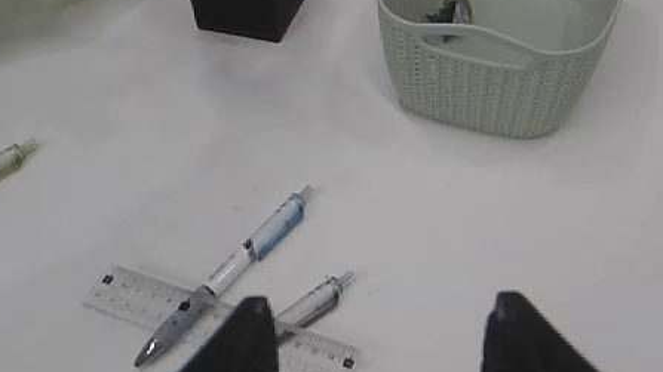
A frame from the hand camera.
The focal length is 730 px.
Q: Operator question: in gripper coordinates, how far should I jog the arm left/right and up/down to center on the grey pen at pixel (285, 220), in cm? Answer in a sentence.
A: Move 5.2 cm to the left and 14.9 cm down.
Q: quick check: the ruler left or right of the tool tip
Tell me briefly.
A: Left, I think.
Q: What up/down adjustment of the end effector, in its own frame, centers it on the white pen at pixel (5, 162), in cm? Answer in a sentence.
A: Go 13.0 cm down.
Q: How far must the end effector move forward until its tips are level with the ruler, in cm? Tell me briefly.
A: Roughly 21.8 cm.
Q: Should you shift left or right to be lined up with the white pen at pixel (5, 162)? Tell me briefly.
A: Left!
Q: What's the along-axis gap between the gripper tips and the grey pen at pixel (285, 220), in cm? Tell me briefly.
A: Close to 30.4 cm.
